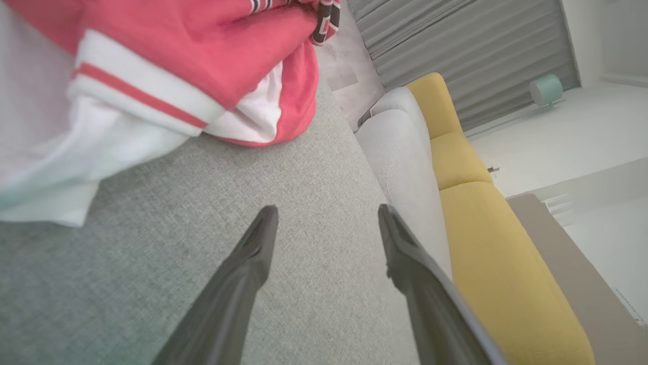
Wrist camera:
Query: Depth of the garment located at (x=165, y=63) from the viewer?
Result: roughly 8.3 cm
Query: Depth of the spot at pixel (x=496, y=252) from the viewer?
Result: roughly 98.1 cm
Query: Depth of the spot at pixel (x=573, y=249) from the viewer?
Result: roughly 115.7 cm
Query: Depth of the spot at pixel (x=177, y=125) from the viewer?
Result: roughly 9.3 cm
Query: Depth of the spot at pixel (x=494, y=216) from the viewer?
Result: roughly 117.6 cm
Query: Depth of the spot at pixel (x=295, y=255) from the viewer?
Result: roughly 16.7 cm
